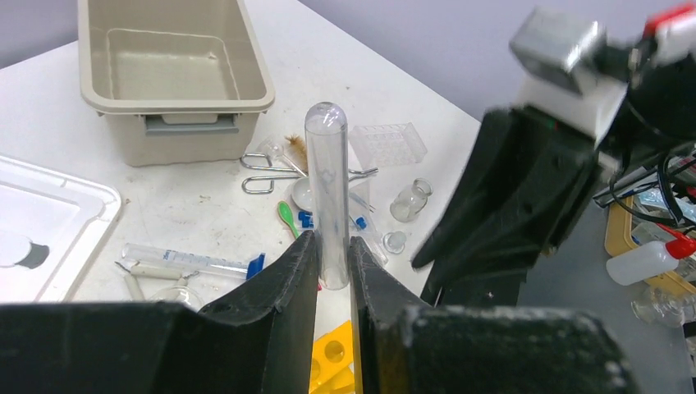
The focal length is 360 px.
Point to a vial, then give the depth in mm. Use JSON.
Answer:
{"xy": [409, 199], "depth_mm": 580}

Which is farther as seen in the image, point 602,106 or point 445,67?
point 445,67

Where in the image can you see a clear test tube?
(326, 180)

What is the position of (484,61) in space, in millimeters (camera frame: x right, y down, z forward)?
(317, -318, 806)

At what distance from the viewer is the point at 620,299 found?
0.703m

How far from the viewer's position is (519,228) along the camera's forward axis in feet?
0.723

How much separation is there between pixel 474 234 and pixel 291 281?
0.173 meters

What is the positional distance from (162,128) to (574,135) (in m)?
0.410

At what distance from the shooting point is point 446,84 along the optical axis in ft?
2.903

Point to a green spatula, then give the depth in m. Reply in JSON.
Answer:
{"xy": [286, 217], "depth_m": 0.536}

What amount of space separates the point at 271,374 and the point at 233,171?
0.524 metres

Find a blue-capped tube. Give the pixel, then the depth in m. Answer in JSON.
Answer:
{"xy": [190, 261], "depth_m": 0.450}

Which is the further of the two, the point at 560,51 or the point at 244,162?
the point at 244,162

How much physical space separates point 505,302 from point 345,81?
1.754 feet

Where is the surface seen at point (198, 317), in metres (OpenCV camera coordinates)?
(-0.016, 0.012, 0.037)

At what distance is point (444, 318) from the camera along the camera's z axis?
33 millimetres

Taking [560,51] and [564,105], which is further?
[564,105]

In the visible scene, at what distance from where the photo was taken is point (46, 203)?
1.424 feet

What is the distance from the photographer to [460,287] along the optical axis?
0.581m

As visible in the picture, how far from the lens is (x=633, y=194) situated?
74.6cm

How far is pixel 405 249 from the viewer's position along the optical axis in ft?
1.931
